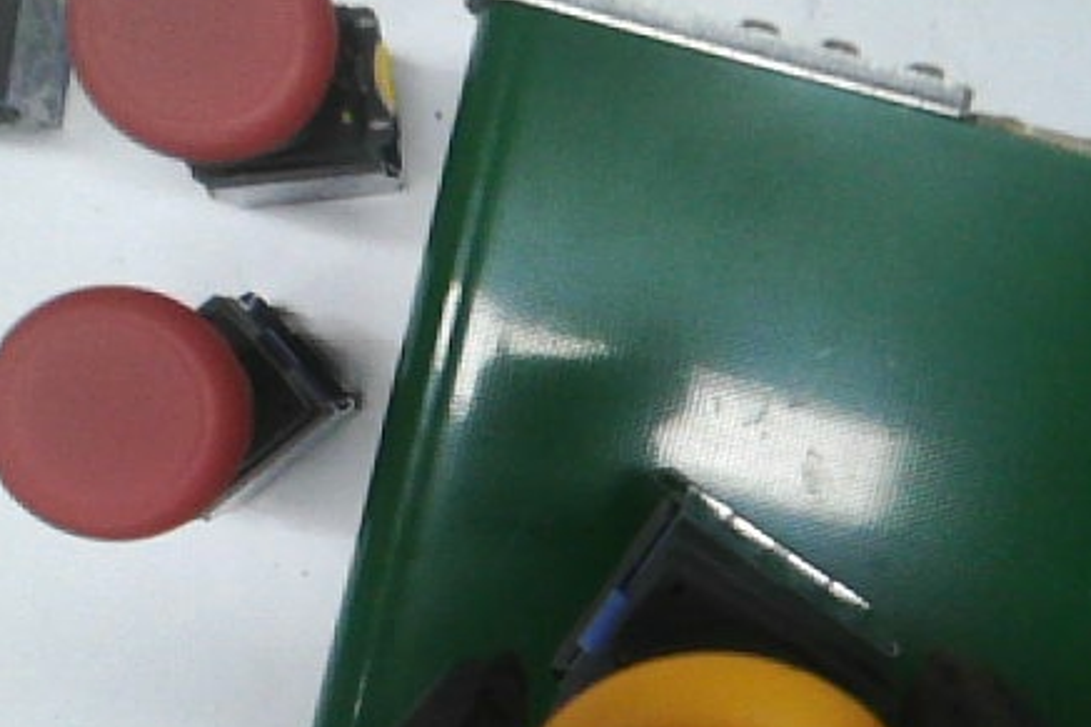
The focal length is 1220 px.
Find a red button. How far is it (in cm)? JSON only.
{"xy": [118, 400], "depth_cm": 17.9}
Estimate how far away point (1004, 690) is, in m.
0.116
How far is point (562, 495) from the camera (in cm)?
19.1
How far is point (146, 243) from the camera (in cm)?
25.0
